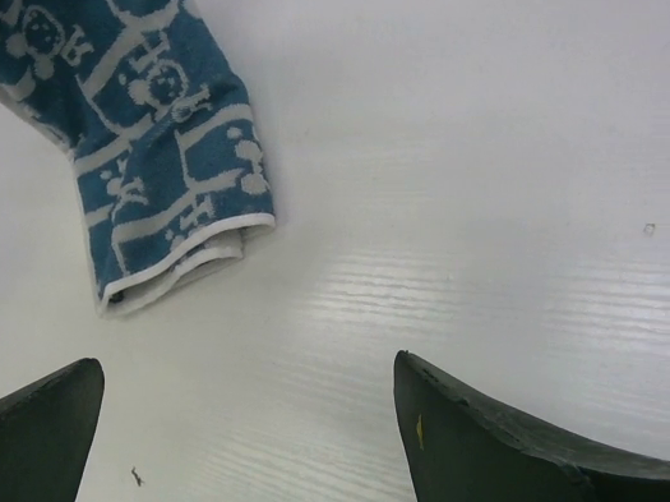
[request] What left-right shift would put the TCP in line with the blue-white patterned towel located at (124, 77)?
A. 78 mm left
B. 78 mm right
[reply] A
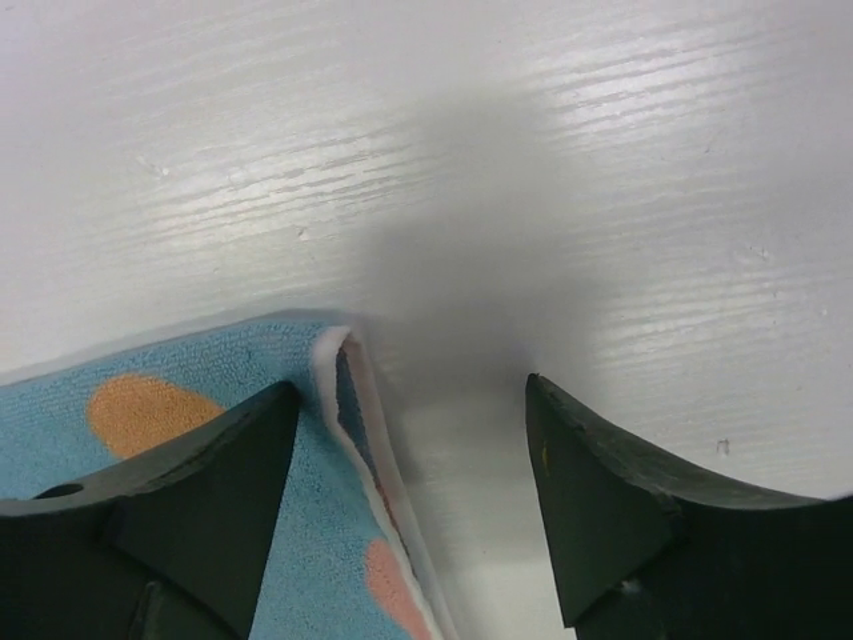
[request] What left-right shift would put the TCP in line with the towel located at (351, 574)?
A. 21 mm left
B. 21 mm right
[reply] A
